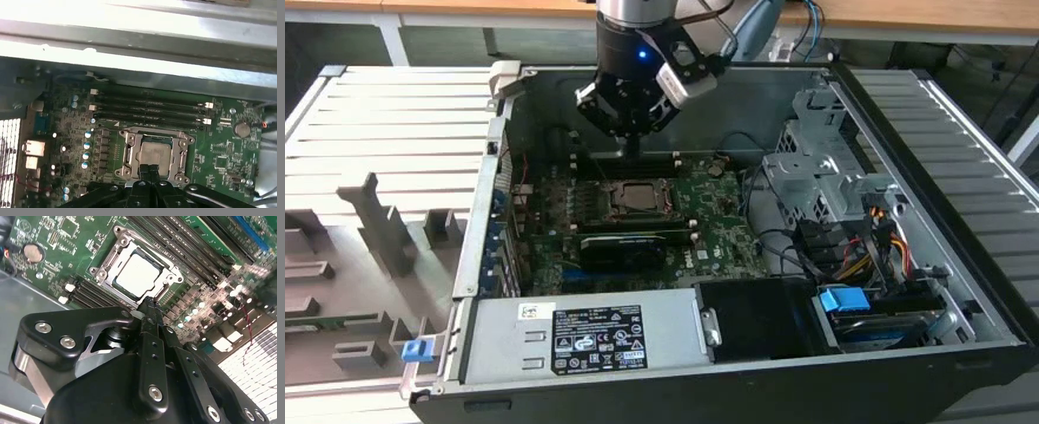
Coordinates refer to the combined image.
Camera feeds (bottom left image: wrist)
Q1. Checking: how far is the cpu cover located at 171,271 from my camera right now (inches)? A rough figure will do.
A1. Approx. 8 inches.

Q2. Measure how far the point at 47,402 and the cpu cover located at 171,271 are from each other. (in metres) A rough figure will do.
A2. Approx. 0.19 metres.

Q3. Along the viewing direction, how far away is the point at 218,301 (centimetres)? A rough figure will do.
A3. Approx. 23 centimetres.

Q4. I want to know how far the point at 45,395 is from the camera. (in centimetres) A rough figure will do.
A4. Approx. 6 centimetres.

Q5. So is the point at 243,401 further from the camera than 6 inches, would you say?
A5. No.

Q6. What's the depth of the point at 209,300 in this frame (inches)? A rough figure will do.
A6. Approx. 9 inches.

